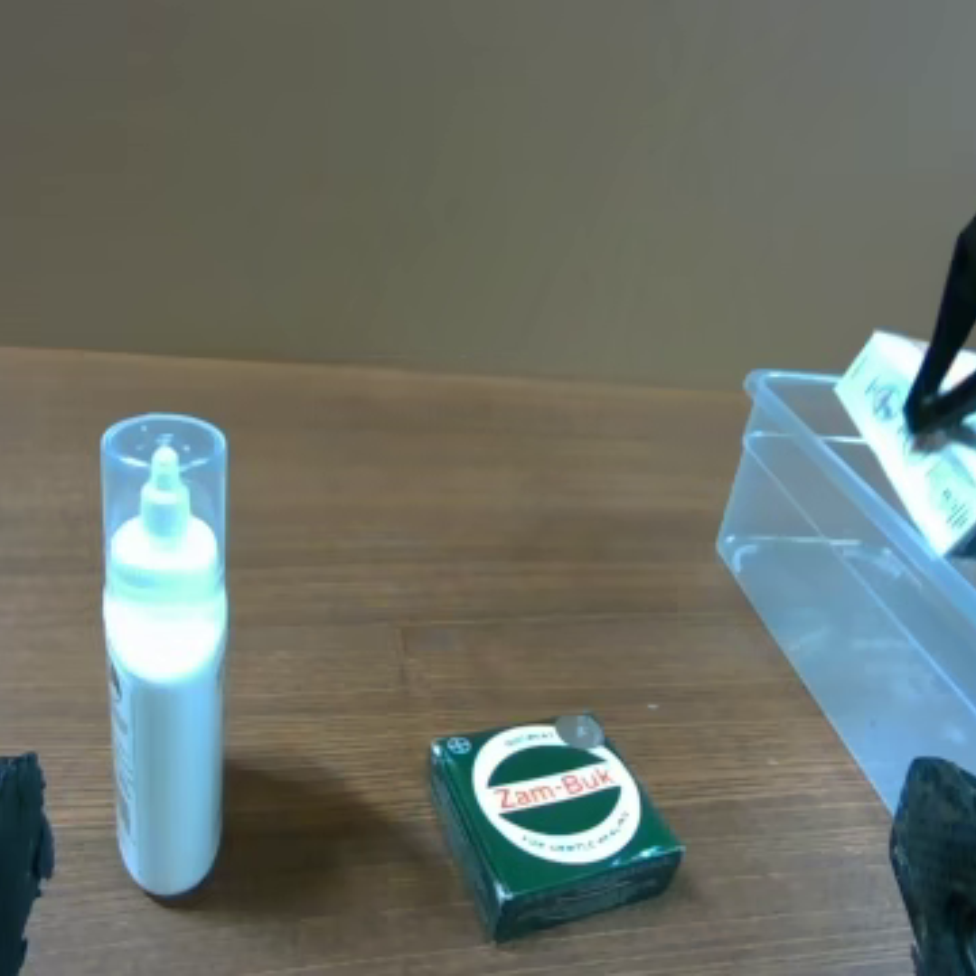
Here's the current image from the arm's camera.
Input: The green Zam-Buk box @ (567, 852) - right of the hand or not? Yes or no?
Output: Yes
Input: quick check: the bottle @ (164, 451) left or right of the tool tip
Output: left
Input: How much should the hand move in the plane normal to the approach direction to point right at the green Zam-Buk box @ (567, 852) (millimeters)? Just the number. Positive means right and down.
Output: (28, 145)
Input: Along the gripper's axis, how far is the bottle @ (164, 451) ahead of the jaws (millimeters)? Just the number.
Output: 117
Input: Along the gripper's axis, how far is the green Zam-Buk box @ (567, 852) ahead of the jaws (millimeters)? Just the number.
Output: 121
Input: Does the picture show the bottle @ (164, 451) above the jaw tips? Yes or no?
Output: Yes
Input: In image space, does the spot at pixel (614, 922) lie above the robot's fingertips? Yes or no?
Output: No
